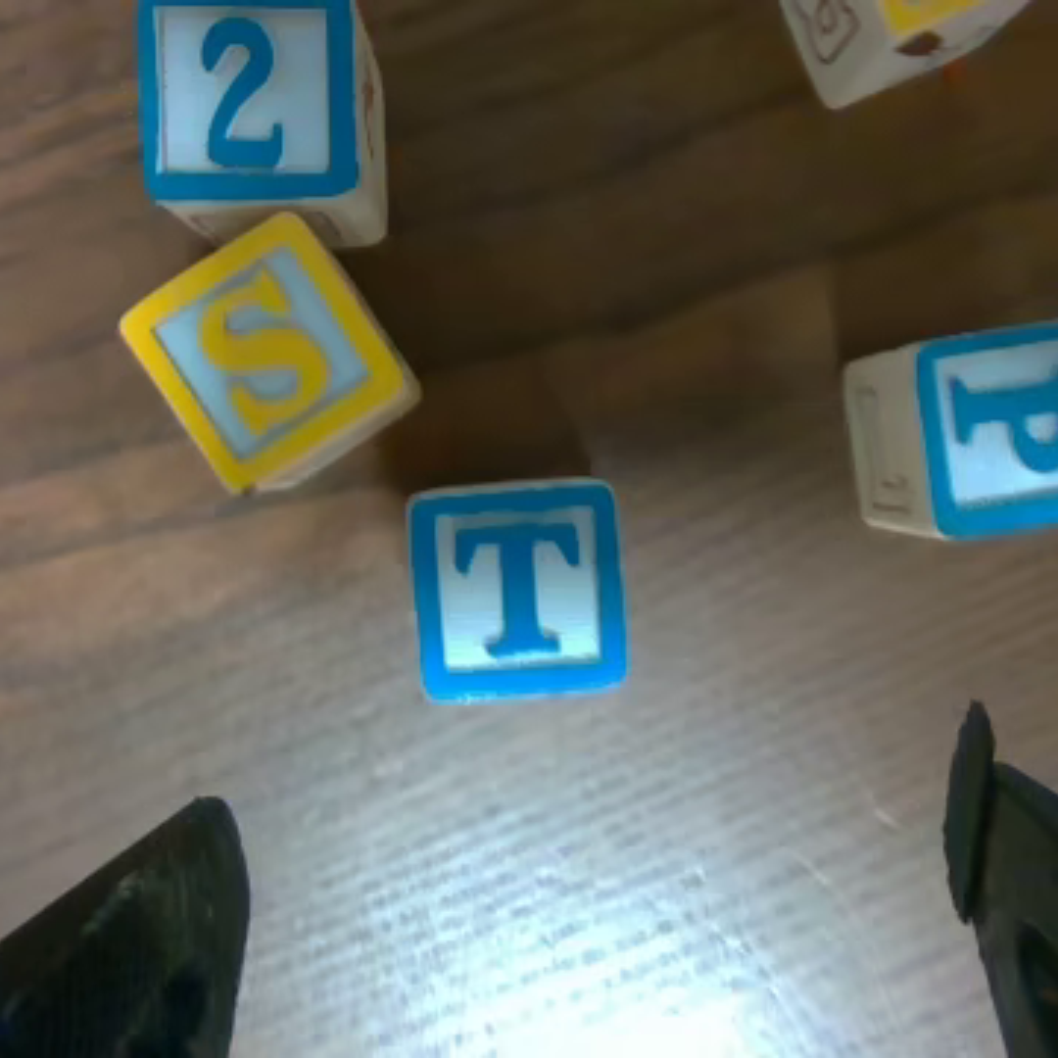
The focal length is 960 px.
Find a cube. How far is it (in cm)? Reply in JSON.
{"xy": [274, 365], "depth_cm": 13.6}
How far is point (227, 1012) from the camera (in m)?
0.093
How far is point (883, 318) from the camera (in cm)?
17.3
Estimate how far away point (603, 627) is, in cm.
14.0
